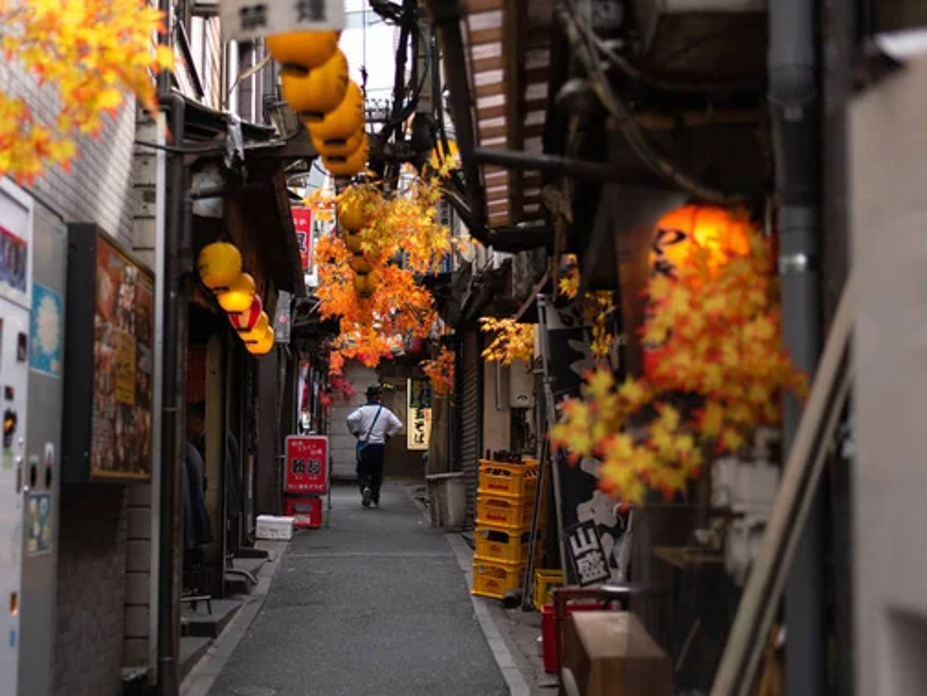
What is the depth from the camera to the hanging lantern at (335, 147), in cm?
828.9
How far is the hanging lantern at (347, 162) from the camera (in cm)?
887.5
